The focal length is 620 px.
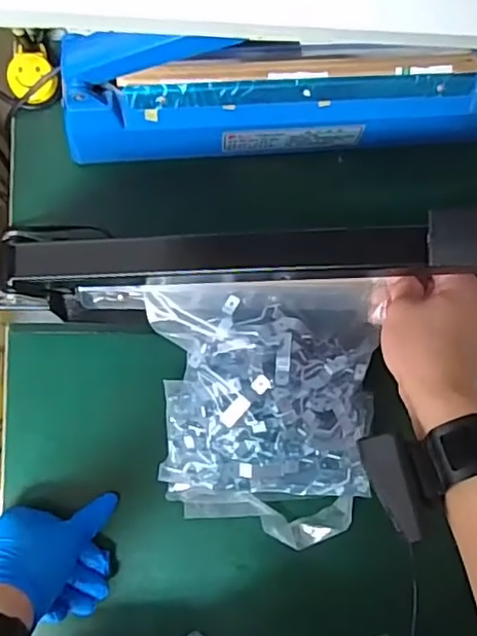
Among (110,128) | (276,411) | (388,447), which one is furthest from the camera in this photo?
(110,128)

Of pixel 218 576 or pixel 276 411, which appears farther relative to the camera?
pixel 218 576

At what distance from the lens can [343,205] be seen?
0.61 metres

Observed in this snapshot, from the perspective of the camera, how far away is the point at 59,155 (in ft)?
1.93

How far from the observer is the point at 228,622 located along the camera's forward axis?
1.786 ft

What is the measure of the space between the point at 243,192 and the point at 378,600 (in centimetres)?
39.5

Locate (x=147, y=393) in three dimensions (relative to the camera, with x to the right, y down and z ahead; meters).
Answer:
(-0.080, 0.067, 0.552)

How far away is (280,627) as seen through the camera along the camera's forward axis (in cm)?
53.6

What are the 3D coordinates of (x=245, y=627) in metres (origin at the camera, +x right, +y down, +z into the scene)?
(0.007, 0.273, 0.541)

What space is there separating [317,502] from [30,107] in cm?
45.4

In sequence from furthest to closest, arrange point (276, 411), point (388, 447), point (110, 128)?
point (110, 128) > point (276, 411) > point (388, 447)

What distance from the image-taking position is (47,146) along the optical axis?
59.2cm

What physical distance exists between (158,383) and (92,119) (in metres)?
0.23

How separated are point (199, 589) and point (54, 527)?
14.2 centimetres

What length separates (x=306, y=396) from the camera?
0.46 meters

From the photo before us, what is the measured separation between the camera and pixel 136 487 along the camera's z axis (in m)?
0.56

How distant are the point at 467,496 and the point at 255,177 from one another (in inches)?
14.57

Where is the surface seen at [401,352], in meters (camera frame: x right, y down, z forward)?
(0.108, 0.023, 0.401)

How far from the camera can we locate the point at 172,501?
55.4 centimetres

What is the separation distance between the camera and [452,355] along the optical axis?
38.6cm

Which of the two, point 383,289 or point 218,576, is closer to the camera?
point 383,289

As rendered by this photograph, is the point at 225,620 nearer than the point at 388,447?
No

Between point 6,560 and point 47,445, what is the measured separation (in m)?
0.10
